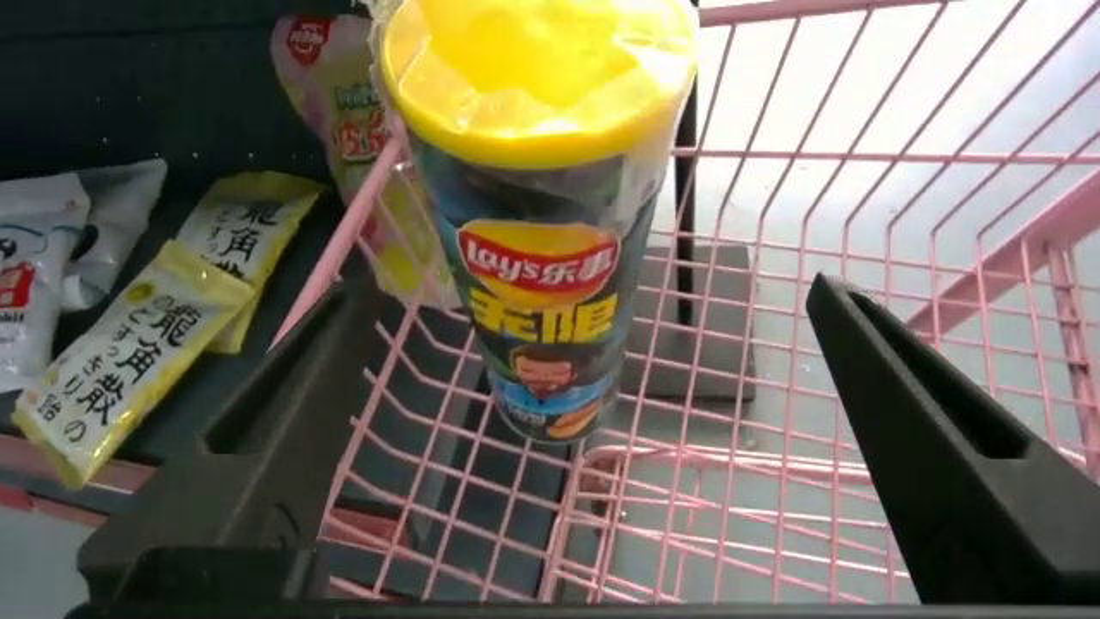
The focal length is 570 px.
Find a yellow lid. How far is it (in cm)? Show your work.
Pixel: (537, 85)
Endpoints: (387, 84), (690, 84)
Apparent size = 690 - 387 = 303 px
True size ~ 6.0 cm
Distance = focal length * true size / apparent size = 570 * 6.0 / 303 = 11.3 cm
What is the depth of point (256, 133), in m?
0.53
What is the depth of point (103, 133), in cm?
58.7
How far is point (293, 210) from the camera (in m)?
0.53
